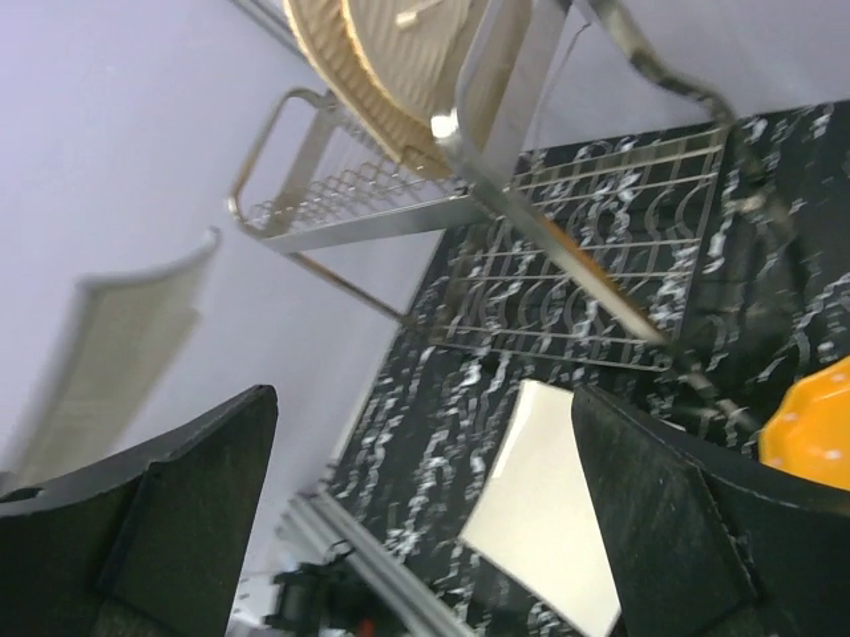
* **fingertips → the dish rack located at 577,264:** 9.8 in
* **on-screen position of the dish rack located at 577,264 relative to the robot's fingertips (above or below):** above
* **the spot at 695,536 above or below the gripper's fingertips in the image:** below
